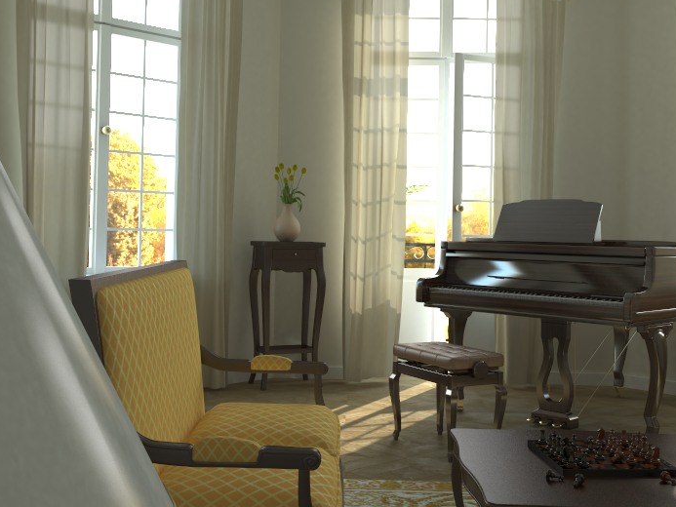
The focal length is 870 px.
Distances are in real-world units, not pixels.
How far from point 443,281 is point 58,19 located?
306 cm

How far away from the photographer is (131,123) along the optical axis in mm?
6469

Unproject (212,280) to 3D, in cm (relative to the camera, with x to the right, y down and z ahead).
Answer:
(-93, 20, 643)

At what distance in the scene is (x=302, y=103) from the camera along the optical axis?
7.06 metres

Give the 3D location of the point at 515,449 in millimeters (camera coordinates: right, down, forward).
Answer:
(593, 655, 2940)

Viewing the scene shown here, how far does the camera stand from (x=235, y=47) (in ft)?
21.4

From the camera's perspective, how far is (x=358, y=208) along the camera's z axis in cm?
691

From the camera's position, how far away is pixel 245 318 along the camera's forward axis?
6903mm

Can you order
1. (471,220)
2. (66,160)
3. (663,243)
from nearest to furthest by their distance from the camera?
(663,243) → (66,160) → (471,220)

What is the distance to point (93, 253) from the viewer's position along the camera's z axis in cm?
627

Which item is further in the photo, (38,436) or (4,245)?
(4,245)

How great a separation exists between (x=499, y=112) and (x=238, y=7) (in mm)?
2218

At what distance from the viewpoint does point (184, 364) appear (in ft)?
9.61

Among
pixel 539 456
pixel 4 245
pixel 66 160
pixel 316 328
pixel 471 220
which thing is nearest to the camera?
pixel 4 245

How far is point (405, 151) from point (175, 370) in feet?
14.5

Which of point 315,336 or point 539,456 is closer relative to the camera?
point 539,456

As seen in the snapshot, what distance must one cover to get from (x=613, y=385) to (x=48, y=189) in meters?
4.61

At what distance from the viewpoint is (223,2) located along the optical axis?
640cm

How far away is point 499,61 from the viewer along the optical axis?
22.5 feet

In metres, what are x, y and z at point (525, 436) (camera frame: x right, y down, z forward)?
(0.67, 0.65, 3.14)

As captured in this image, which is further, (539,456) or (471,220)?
(471,220)

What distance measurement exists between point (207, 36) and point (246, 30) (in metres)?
0.55

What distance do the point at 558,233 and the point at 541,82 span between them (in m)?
2.00
